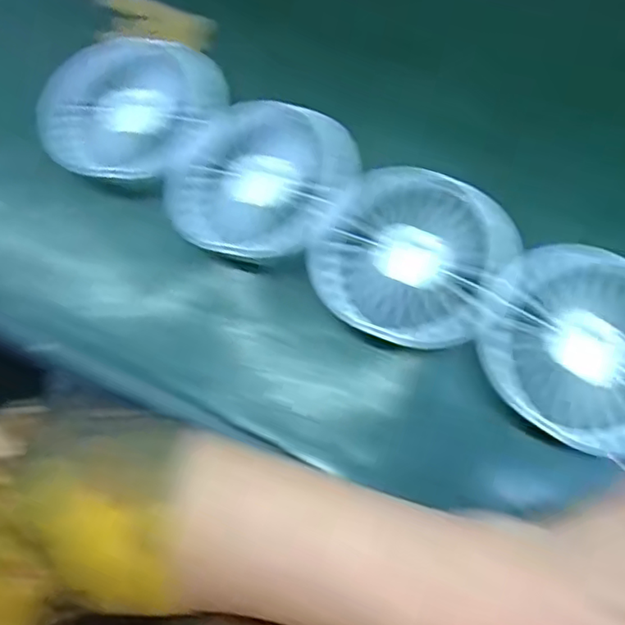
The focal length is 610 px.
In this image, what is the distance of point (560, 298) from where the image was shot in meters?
0.28

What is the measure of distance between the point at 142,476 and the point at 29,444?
4.3 cm

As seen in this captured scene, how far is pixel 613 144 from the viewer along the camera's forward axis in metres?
0.39

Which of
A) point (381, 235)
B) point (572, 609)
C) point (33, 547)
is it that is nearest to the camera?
point (572, 609)

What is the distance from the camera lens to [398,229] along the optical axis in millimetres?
305

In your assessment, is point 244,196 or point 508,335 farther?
point 244,196

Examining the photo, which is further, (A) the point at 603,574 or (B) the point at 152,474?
(B) the point at 152,474

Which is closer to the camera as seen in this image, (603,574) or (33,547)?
(603,574)

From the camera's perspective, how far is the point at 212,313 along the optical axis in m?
0.31

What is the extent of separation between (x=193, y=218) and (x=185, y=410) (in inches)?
3.93

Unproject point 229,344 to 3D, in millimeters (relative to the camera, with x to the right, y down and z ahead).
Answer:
(-41, 16, 300)

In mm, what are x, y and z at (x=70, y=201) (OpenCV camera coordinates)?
(-131, -60, 330)

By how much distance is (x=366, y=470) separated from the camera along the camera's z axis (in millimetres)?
281

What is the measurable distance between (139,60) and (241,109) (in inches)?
2.72

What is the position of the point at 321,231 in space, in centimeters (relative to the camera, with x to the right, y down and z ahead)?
(0.5, -4.0, 30.1)

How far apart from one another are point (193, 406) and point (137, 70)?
7.81 inches

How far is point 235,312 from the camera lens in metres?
0.31

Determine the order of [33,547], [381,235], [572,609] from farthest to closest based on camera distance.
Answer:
[381,235]
[33,547]
[572,609]

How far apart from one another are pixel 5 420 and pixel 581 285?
0.25 metres

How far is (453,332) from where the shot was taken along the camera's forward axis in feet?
0.92

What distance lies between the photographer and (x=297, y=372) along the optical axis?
0.969ft

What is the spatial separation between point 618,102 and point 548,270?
0.586ft

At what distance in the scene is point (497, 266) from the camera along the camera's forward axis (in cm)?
28.6
